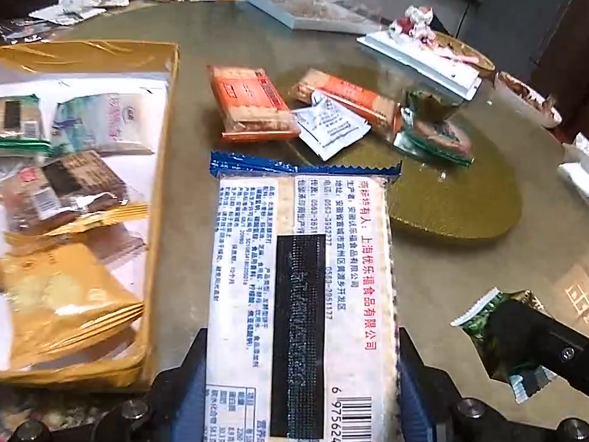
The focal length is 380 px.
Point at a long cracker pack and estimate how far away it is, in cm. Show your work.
Position in the image: (301, 290)
Opposite edges: (207, 339), (396, 347)
Size in pixels = sqrt((396 - 207)^2 + (347 - 339)^2) = 189 px
Physical size ≈ 5.4 cm
Depth = focal length * physical size / size in pixels = 380 * 5.4 / 189 = 10.9 cm
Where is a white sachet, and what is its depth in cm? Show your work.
Position in the image: (331, 128)
Opposite edges: (310, 107), (349, 145)
Size in pixels = sqrt((349 - 310)^2 + (145 - 107)^2) = 54 px
Physical size ≈ 5.1 cm
Depth = focal length * physical size / size in pixels = 380 * 5.1 / 54 = 35.9 cm
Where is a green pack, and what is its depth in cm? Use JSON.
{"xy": [435, 131], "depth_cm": 38.9}
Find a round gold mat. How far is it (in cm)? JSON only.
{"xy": [459, 204], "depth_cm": 35.5}
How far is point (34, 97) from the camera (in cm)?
24.5
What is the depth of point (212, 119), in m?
0.369
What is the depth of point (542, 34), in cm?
122.9
